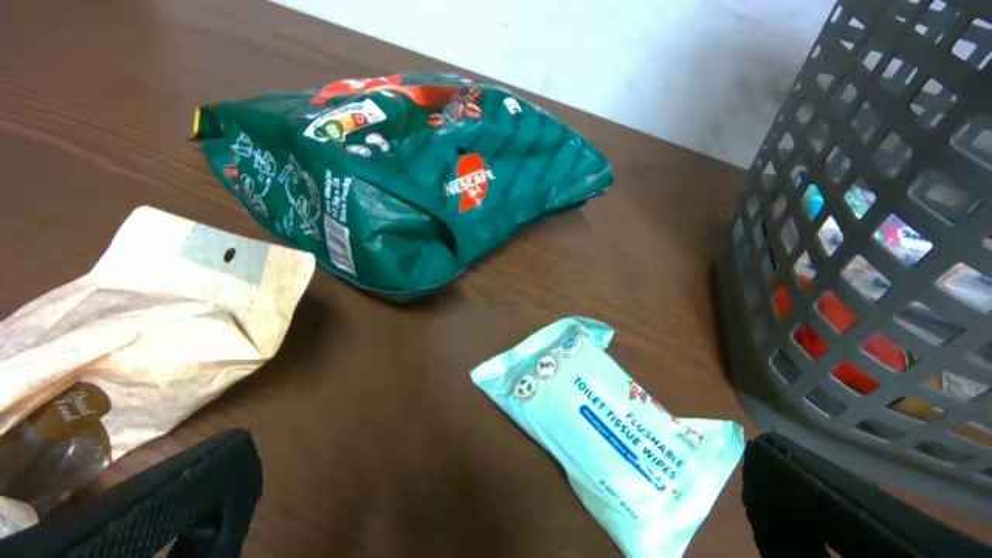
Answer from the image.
Of the two sideways gaps around the light blue wipes packet near (x=648, y=462), is the gap to the left border the smaller one?
No.
If someone accidentally deleted half the image and the light blue wipes packet near (x=648, y=462) survived, which half went, left or right?
Left.
Suppose the beige pouch gets nudged to the left in the picture; would it end up more centred?
No.
If the beige pouch gets towed away from the middle of the image, which side goes first, left or right?
Left.
